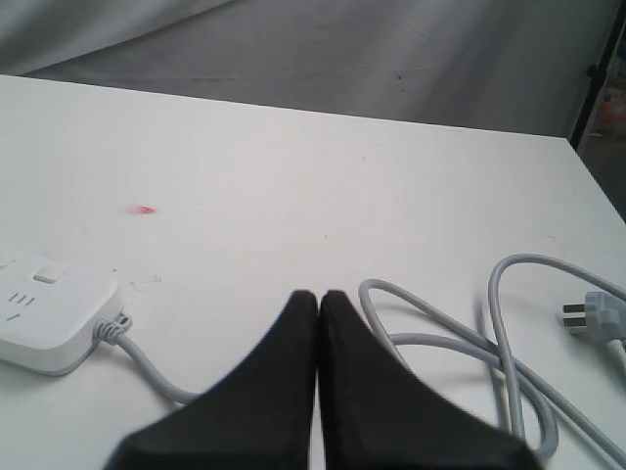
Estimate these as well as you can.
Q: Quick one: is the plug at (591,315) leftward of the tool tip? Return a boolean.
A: False
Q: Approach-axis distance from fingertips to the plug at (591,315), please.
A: 8.0 inches.
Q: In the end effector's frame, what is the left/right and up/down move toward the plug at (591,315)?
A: Right by 8.0 inches, then down by 4.7 inches.
